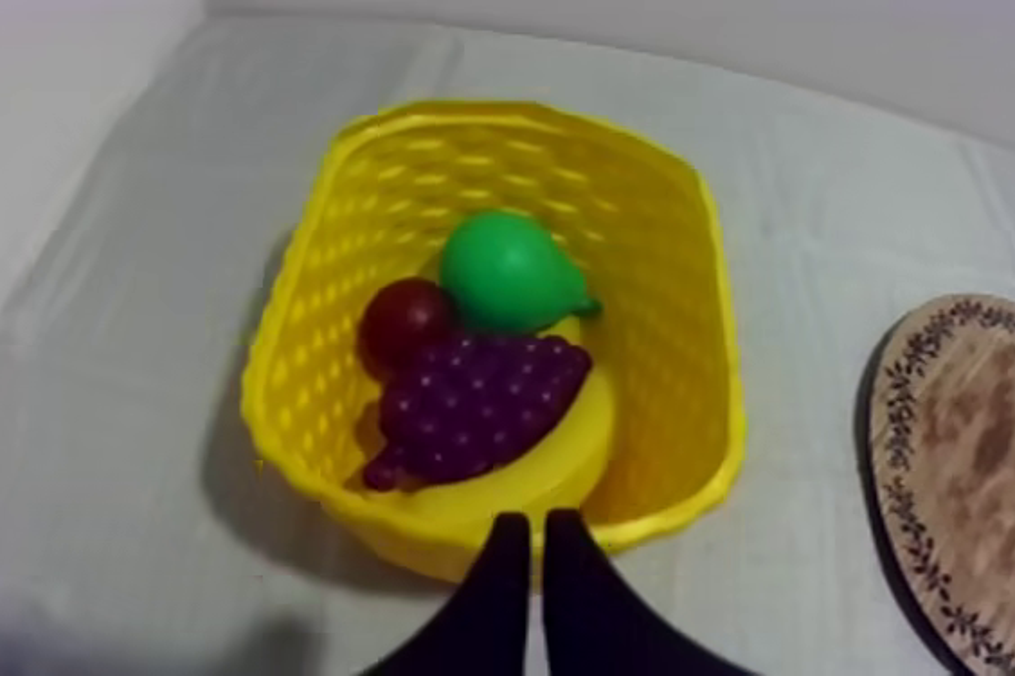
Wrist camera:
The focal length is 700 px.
- Seen from the wrist camera, is moving the round wooden board at (994, 453) toward the basket at (440, 160) a move to the right or to the left?
- Left
- To get to the round wooden board at (994, 453), must the small red fruit at (411, 310) move right or left in the picture?
- Right
- in the photo, does the basket at (440, 160) have to go down or up to get to the round wooden board at (994, 453)?
- Down
- Does the small red fruit at (411, 310) have a width larger than 0.022 meters?
- Yes
